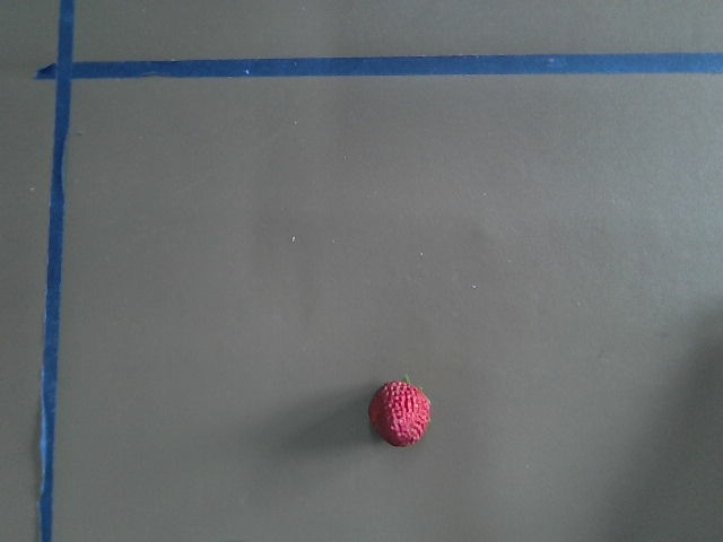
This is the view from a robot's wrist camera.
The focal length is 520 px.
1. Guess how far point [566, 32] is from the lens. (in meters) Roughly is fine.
Around 0.27 meters.
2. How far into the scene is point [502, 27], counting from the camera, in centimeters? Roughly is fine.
I'd estimate 27 centimeters.
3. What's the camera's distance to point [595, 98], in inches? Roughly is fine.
Its depth is about 11 inches.
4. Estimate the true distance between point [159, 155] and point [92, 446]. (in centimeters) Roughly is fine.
My estimate is 17 centimeters.
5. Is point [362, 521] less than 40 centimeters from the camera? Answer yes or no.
yes
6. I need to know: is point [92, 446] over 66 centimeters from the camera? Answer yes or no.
no
